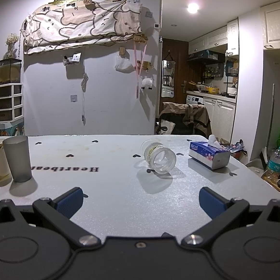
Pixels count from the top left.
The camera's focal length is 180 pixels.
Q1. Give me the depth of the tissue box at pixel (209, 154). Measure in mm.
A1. 523 mm.

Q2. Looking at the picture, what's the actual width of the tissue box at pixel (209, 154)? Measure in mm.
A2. 63 mm.

